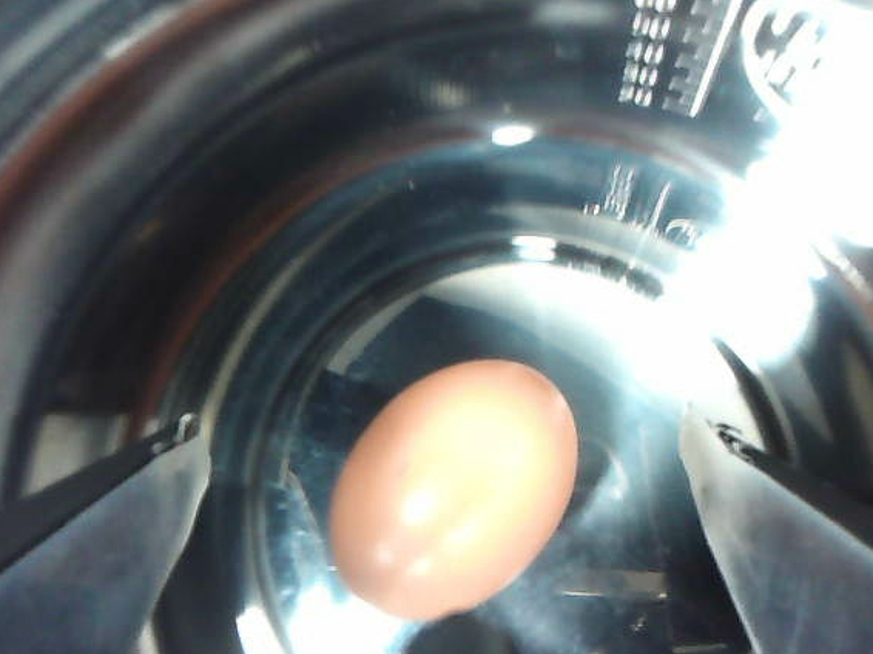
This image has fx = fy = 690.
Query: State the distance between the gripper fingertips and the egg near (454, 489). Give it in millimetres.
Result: 11 mm.
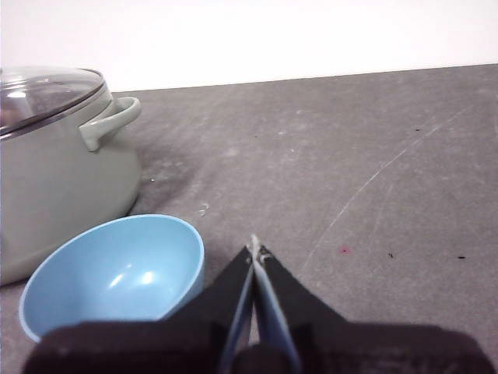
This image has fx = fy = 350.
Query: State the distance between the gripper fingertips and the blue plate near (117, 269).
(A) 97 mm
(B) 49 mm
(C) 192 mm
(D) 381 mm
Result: C
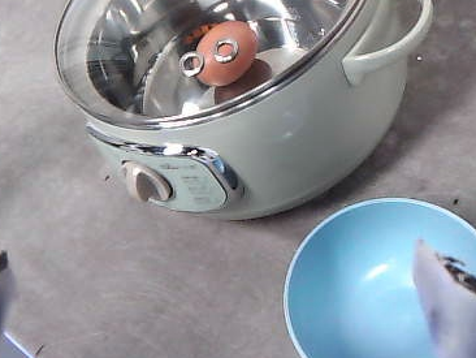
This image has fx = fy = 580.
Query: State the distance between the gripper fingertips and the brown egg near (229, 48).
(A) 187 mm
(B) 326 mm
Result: B
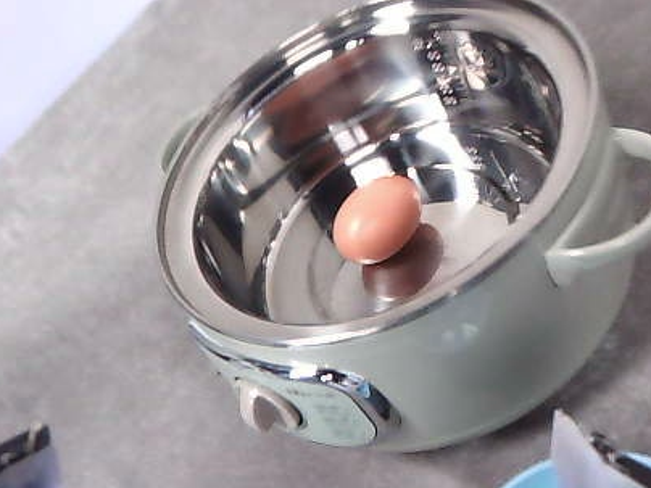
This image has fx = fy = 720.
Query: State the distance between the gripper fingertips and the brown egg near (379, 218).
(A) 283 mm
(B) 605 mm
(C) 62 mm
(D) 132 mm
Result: A
